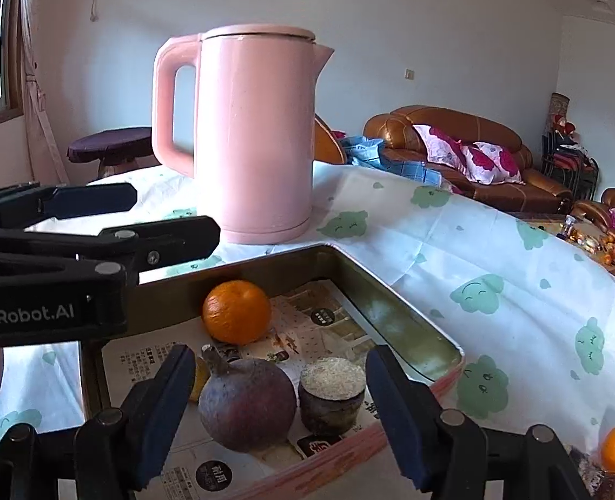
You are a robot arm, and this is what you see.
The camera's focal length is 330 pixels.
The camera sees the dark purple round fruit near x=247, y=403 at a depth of 14 cm.
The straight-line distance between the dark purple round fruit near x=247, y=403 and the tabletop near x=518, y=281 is 30 cm.
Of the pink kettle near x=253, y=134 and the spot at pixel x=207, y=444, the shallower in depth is the spot at pixel x=207, y=444.
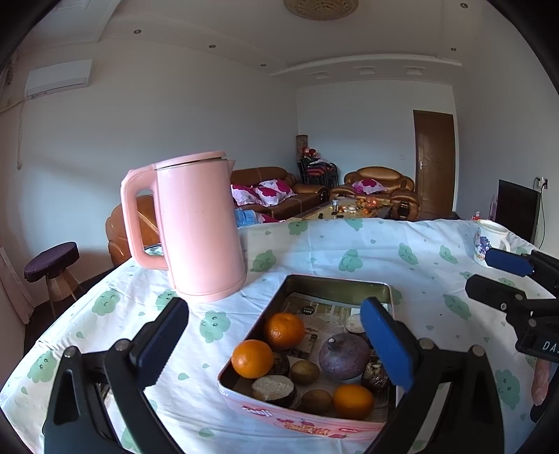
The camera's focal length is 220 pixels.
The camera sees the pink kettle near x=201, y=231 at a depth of 30 cm.
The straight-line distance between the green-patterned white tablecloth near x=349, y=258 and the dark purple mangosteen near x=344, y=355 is 27 cm.
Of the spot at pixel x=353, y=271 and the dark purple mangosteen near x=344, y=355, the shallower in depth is the dark purple mangosteen near x=344, y=355.
